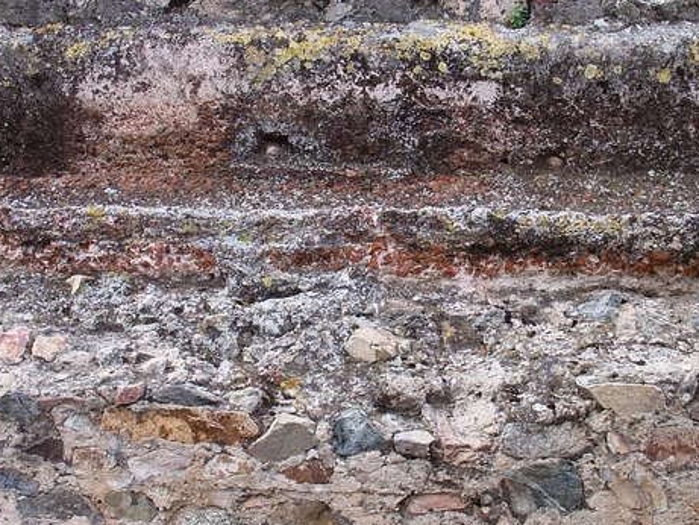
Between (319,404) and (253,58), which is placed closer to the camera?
(319,404)

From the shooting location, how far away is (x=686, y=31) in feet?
7.57

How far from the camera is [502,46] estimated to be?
2.30 meters

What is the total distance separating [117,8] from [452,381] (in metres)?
1.30

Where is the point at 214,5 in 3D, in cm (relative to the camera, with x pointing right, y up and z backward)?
(-35, 66, -242)

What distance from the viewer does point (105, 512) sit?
6.57 feet

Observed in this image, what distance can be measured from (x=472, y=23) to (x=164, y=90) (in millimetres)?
797

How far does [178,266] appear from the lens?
2175 mm

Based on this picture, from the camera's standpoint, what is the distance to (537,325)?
2.06 meters

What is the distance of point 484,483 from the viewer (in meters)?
1.94

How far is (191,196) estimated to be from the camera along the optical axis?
2.33 metres

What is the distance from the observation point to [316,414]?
6.41 feet

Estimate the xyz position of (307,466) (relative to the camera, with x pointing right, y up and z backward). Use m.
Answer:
(-0.09, -0.43, -1.94)

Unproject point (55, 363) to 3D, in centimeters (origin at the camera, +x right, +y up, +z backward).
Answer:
(-65, -22, -205)

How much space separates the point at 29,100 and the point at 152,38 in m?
0.36

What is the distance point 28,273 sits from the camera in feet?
7.28

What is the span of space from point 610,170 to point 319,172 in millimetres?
725

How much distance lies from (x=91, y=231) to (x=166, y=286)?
0.22 meters

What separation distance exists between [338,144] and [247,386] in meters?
0.70
